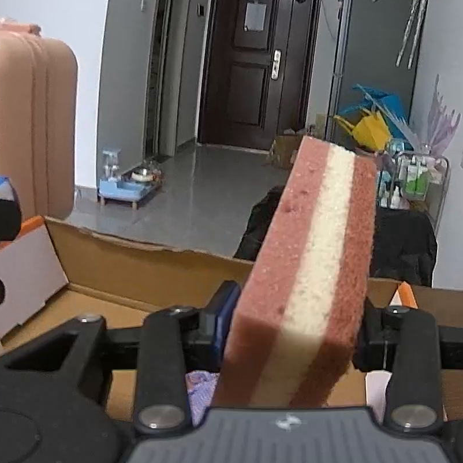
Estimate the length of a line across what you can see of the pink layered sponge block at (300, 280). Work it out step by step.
Actual span ≈ 2.8 cm
Endpoints: (253, 269), (364, 297)
Span in pixels = √((364 − 253)² + (297 − 269)²) = 114 px
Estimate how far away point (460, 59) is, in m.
1.856
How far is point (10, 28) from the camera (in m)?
0.377
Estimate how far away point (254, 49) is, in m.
4.485
